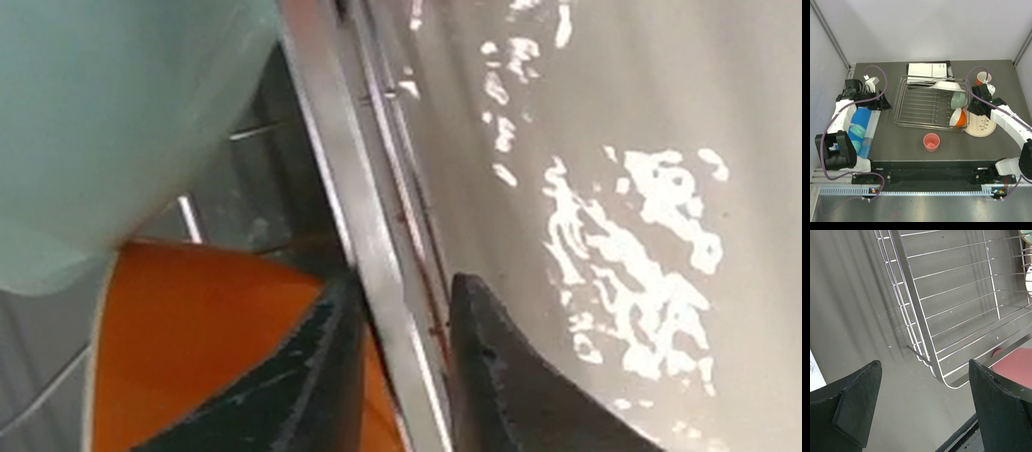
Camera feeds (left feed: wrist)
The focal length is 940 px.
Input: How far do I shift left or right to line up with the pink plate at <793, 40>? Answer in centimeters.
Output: right 8.9
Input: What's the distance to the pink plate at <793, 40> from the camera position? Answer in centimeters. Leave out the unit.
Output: 22.0
